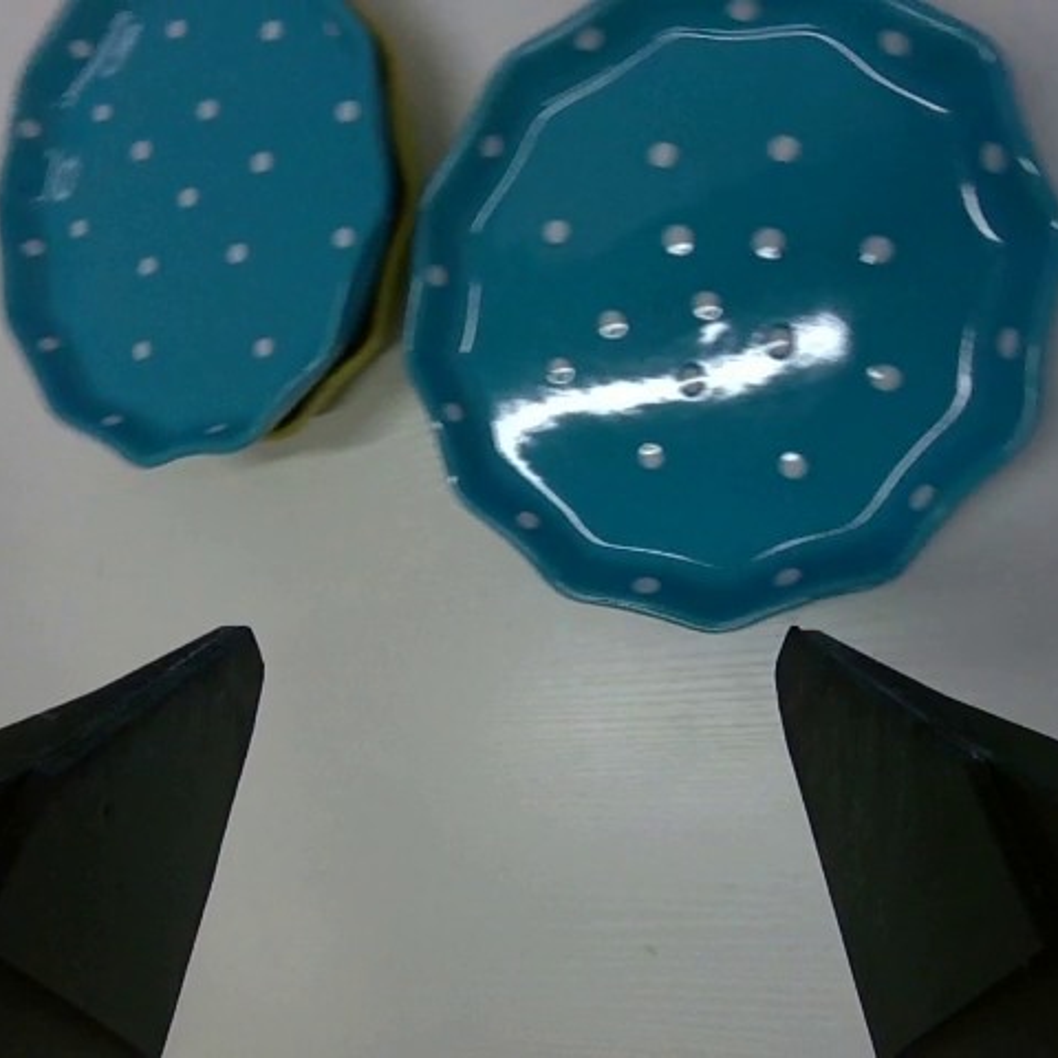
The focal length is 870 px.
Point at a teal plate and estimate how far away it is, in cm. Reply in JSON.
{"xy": [743, 243], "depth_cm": 26.1}
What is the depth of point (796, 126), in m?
0.25
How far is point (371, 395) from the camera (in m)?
0.33
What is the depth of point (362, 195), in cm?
28.9
